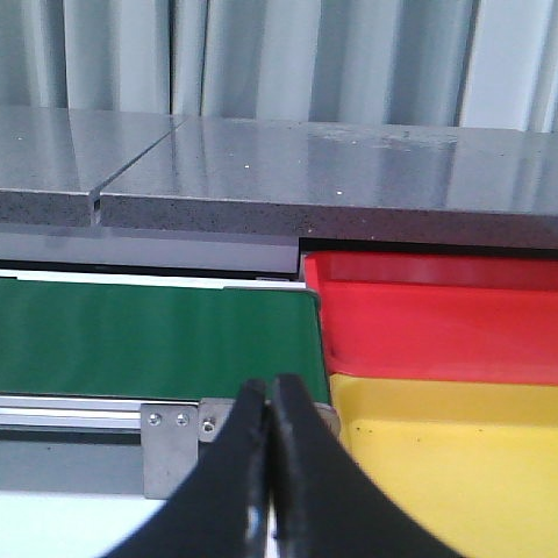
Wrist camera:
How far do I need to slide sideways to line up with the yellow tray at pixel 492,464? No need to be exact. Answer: 145 mm right
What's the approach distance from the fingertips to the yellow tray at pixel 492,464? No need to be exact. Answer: 216 mm
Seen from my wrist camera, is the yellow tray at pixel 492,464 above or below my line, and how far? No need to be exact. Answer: 188 mm down
